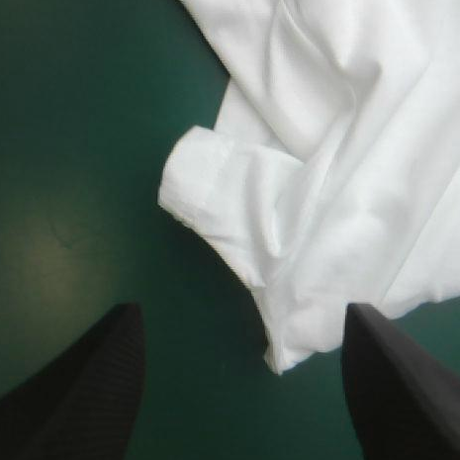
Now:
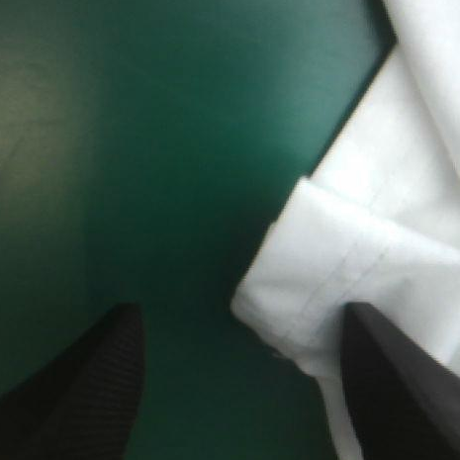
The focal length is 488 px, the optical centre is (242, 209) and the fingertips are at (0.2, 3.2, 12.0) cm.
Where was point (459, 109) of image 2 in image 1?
[252, 84]
